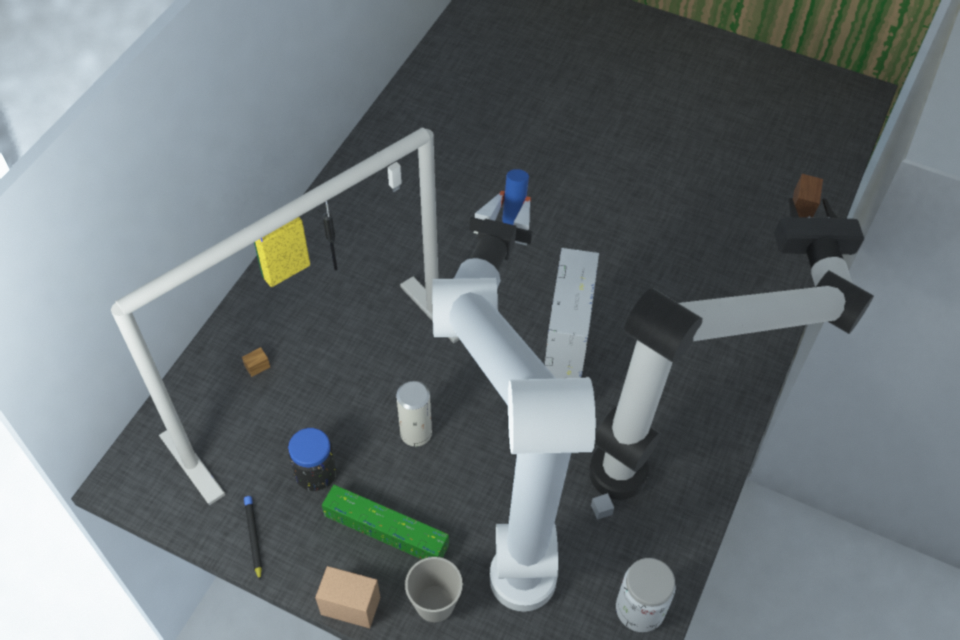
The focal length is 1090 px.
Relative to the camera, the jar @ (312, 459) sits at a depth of 5.6 ft.
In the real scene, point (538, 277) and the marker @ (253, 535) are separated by 2.3 ft, point to point.
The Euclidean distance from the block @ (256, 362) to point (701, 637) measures 3.9 ft.
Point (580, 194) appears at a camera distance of 7.1 ft.
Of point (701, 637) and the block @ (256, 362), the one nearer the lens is the block @ (256, 362).
